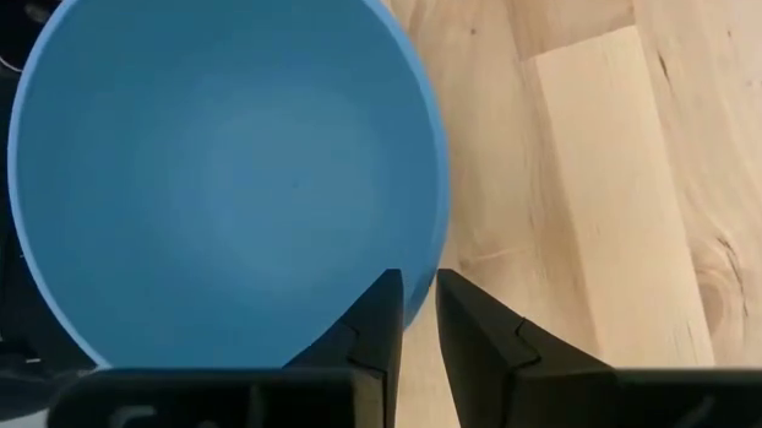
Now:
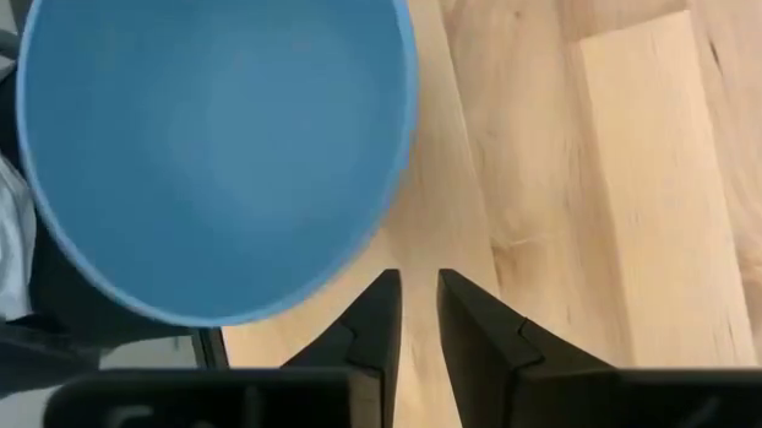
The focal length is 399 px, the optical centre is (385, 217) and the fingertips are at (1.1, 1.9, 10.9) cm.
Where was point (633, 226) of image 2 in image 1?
[595, 238]
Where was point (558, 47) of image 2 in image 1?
[513, 63]
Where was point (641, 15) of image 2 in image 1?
[592, 30]
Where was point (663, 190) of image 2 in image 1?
[621, 202]
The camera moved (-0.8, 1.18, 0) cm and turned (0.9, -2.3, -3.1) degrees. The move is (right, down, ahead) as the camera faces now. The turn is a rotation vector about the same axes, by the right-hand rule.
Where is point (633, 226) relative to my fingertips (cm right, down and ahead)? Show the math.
In image 1: (595, 238)
Lens distortion: small
With the camera's turn undone = (595, 238) rotated by (-0.9, 2.3, 3.1) degrees = (615, 257)
Parallax in y = 257 - 226 = 31 px
Pixels from centre = 257 - 217 = 40 px
Depth = (focal length * move down - pixels from centre * move ahead) / parallax = (399 * 1.18 - 40 * 0) / 31 = (470.82 - 0) / 31 = 470.82 / 31 = 15.2 cm
Right of the camera ~ 9.6 cm
Down from the camera ~ 0.3 cm
From the fingertips = (right, down, depth) - fingertips = (9.6, 0.3, 15.2) - (1.1, 1.9, 10.9) = (8.5, -1.6, 4.3) cm
Between the fingers? no
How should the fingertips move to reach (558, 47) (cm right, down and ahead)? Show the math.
In image 1: (513, 63)
Lens distortion: small
With the camera's turn undone = (513, 63) rotated by (-0.9, 2.3, 3.1) degrees = (538, 76)
Parallax in y = 76 - 47 = 29 px
Pixels from centre = 76 - 217 = -141 px
Depth = (focal length * move down - pixels from centre * move ahead) / parallax = (399 * 1.18 - (-141) * 0) / 29 = (470.82 - 0) / 29 = 470.82 / 29 = 16.2 cm
Right of the camera = (x - centre x) * depth / focal length = (558 - 385) * 16.2 / 399 = 7.0 cm
Down from the camera = (y - centre y) * depth / focal length = (47 - 217) * 16.2 / 399 = -6.9 cm
From the fingertips = (right, down, depth) - fingertips = (7.0, -6.9, 16.2) - (1.1, 1.9, 10.9) = (5.9, -8.8, 5.3) cm
Between the fingers? no
